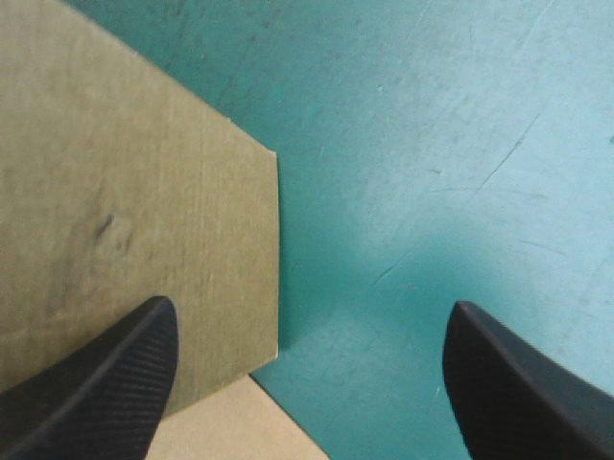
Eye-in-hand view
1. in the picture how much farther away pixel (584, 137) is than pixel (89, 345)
11.4 cm
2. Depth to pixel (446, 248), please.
21.8 cm
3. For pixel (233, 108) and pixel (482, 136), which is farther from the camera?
Pixel (233, 108)
